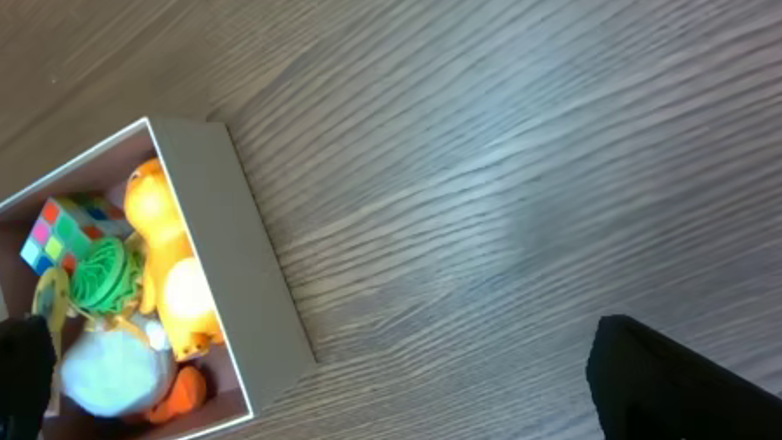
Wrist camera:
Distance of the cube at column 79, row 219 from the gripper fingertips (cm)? approximately 38.2 centimetres
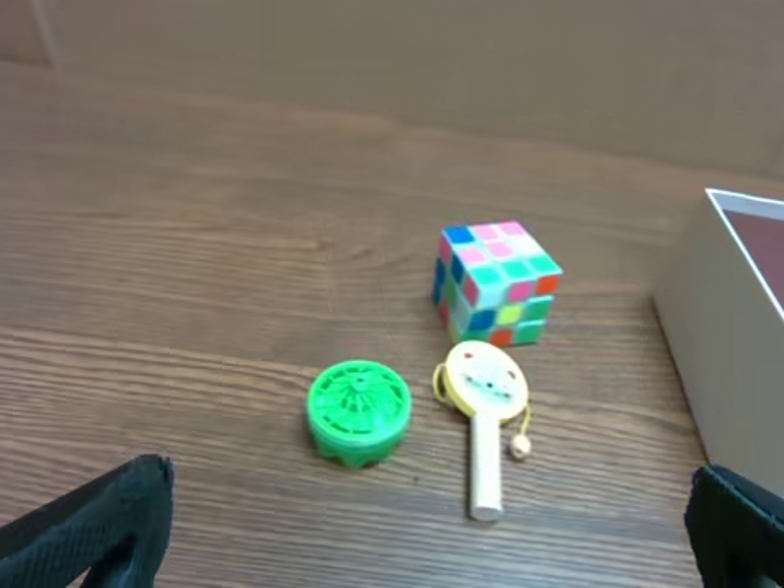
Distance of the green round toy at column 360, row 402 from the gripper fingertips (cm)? approximately 17.4 centimetres
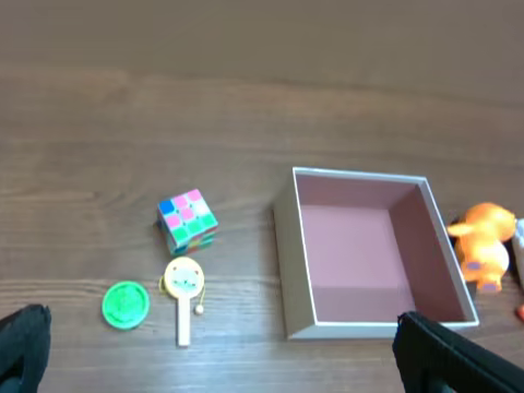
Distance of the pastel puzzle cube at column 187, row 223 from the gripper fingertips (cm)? approximately 33.3 centimetres
